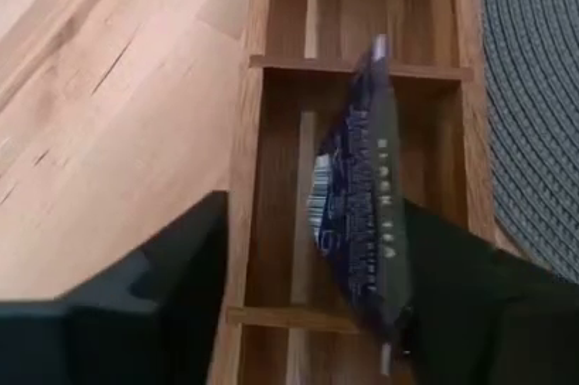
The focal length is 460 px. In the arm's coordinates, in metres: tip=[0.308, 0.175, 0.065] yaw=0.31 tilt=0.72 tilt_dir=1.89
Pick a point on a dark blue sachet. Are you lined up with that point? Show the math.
Dark blue sachet: pixel (361, 200)
Going straight down, the gripper lands at: (291, 248)
Offset right in the picture ≈ 0.010 m
Offset up in the picture ≈ -0.001 m
Picture right, in the arm's axes = (cos(yaw), sin(yaw)) = (cos(0.31), sin(0.31)) = (0.952, 0.305)
Picture up, in the arm's axes = (-sin(yaw), cos(yaw)) = (-0.305, 0.952)
Move = offset right × picture right + offset up × picture up = 0.010 × (0.952, 0.305) + (-0.001) × (-0.305, 0.952) = (0.010, 0.002) m
Target = tip + move = (0.308, 0.175) + (0.010, 0.002) = (0.318, 0.177) m
Distance to move = √(0.010² + 0.002²) = 0.010 m
Lined up (within 0.02 m)? 0.010 < 0.02, so yes
